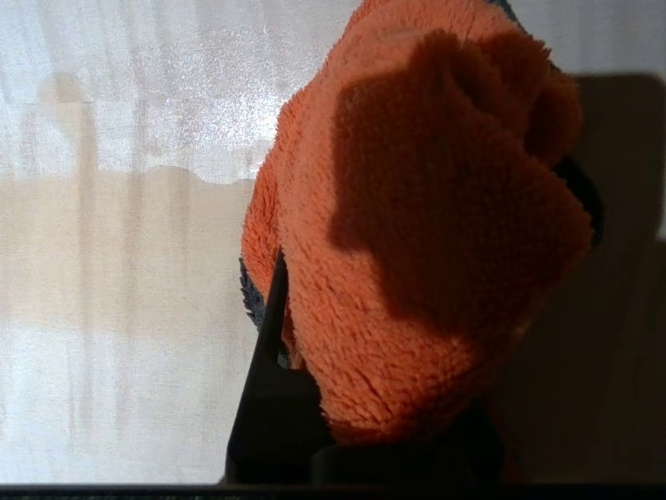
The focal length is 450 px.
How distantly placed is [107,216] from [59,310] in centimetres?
4.4

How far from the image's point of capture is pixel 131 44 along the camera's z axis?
135mm

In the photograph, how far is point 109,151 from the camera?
144 millimetres

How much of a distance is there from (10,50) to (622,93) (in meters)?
0.18

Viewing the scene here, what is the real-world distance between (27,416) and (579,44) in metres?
0.23

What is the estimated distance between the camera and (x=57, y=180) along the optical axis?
5.82 inches

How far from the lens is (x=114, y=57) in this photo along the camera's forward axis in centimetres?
13.6

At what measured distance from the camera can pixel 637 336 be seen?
0.14 meters

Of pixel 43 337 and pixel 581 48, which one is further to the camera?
pixel 43 337

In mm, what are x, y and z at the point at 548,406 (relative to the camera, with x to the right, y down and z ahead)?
(70, 51, 148)

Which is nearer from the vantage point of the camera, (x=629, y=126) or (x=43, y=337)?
(x=629, y=126)

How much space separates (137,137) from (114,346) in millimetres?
77

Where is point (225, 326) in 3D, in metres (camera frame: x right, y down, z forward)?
(-0.038, 0.027, 0.154)

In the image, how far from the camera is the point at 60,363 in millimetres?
165

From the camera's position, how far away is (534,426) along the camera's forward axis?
15.1cm

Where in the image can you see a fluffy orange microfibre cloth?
(413, 243)

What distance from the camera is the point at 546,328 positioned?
0.14m
